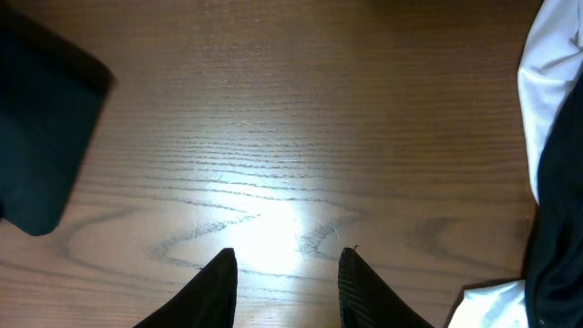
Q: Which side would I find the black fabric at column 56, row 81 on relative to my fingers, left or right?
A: Left.
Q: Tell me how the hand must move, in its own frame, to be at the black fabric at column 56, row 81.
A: Left: 17.4 centimeters; up: 3.6 centimeters; forward: 15.0 centimeters.
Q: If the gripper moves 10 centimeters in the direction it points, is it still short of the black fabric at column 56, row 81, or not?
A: Yes.
